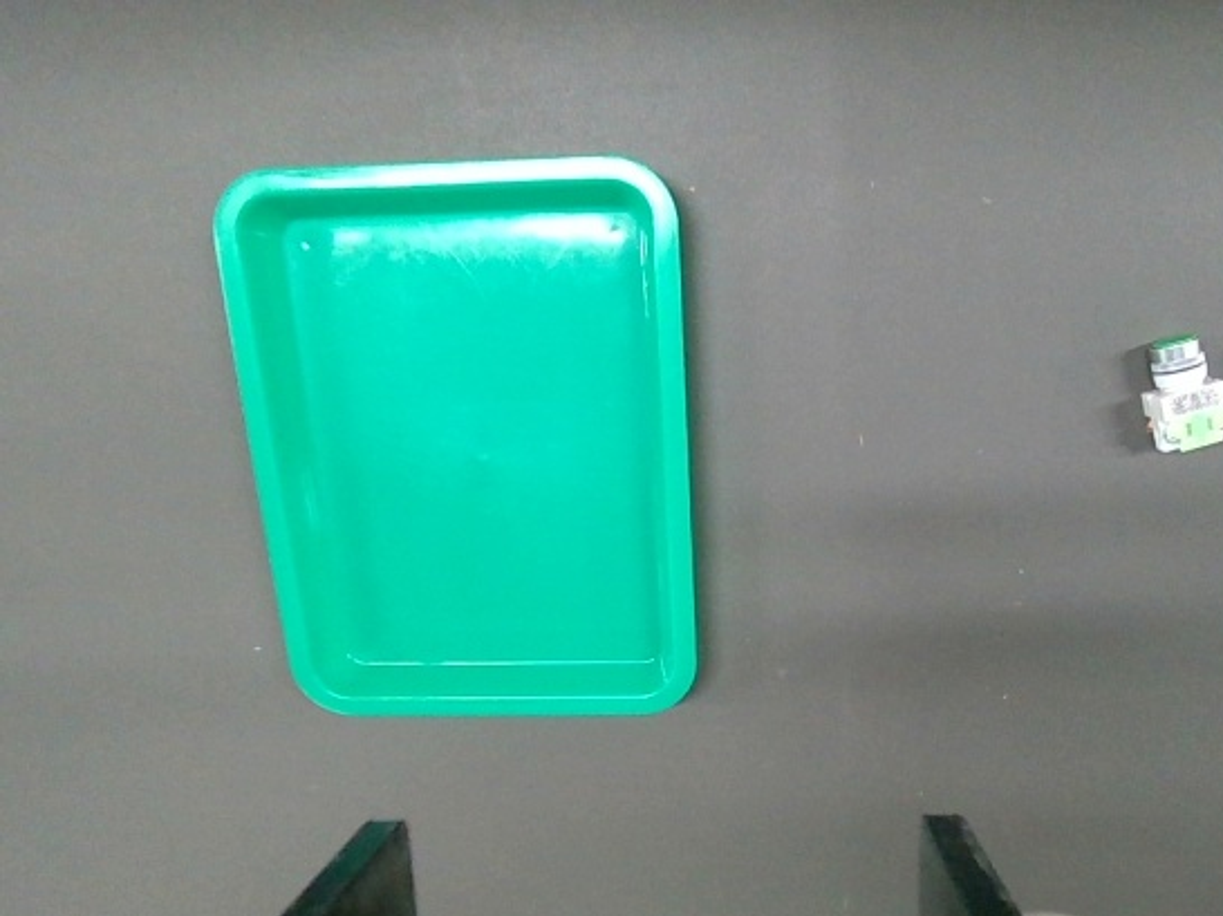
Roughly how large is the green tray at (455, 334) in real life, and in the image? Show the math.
Physical span ≈ 33.0 cm
Edges: (444, 163), (467, 714)
Span in the image = sqrt((467 - 444)^2 + (714 - 163)^2) = 551 px
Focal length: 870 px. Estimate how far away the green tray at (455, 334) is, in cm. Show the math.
Depth = focal length * physical span / span in the image = 870 * 33.0 / 551 = 52.1 cm
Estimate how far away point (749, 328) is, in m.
0.514
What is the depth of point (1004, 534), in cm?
54.1
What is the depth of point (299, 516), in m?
0.540
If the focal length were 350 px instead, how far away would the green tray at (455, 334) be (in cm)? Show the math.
Depth = focal length * physical span / span in the image = 350 * 33.0 / 551 = 21.0 cm
